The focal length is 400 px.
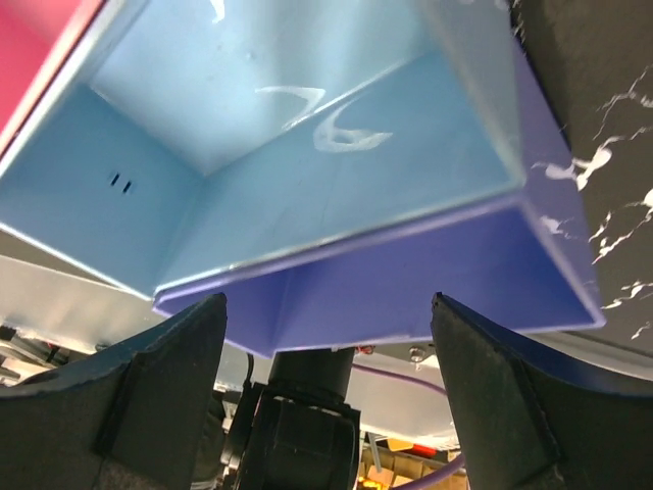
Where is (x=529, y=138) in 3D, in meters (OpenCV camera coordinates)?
(0.048, -0.027, 0.095)

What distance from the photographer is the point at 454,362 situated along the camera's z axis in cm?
11.9

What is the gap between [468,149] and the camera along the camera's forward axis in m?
0.10

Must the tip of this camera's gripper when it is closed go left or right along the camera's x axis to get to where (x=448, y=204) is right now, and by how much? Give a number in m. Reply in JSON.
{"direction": "right", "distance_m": 0.029}

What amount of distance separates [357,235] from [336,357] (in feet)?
0.70

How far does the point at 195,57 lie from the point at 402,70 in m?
0.08

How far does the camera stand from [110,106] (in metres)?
0.18

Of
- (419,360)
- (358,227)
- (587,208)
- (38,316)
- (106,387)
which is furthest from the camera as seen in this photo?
(38,316)

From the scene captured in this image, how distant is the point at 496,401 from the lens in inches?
3.51

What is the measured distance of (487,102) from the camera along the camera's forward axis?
75mm

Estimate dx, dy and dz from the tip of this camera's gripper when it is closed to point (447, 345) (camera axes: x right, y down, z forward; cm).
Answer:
(3.9, 1.1, -2.3)

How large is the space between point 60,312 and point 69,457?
23.09 inches

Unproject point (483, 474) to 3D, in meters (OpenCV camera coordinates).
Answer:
(0.038, 0.056, 0.098)

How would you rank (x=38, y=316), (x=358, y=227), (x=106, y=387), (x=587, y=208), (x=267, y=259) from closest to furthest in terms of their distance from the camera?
(x=106, y=387) < (x=358, y=227) < (x=267, y=259) < (x=587, y=208) < (x=38, y=316)

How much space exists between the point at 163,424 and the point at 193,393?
0.02 meters

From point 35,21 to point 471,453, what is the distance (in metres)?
0.22

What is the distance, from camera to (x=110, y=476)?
7.3 centimetres

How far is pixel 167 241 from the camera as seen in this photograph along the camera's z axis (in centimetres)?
19.4

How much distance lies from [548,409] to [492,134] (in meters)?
0.05

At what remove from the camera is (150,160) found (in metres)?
0.20

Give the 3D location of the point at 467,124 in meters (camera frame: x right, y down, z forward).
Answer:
(0.035, -0.032, 0.101)

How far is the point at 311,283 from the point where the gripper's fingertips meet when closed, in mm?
85

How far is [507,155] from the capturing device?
8.1 centimetres

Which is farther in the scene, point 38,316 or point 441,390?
point 38,316

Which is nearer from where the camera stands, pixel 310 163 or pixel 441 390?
pixel 310 163

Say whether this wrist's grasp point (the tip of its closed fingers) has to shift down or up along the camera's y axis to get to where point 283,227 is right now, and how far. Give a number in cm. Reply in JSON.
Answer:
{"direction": "up", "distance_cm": 2.7}

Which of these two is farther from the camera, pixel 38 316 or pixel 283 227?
pixel 38 316
